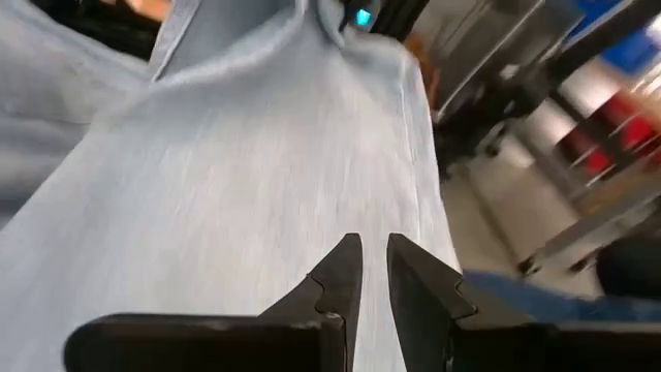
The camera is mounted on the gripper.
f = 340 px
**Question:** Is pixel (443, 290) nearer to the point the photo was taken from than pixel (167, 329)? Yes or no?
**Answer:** no

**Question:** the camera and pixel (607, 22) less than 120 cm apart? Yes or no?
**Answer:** yes

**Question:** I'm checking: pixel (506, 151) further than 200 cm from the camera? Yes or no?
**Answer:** yes

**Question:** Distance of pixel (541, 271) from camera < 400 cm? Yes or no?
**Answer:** yes

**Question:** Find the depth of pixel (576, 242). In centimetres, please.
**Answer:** 186

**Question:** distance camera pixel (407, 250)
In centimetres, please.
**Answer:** 9

